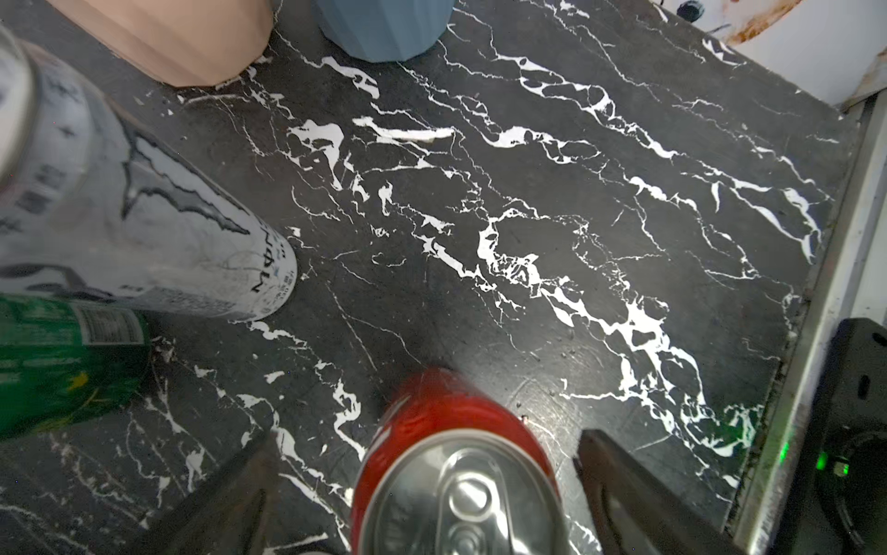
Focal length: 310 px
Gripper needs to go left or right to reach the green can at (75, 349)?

left

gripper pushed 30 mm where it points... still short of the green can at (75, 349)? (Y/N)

Y.

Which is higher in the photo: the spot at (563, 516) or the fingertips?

The fingertips.

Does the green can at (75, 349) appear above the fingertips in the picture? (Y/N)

Y.

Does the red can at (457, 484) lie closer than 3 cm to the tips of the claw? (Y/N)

Y.

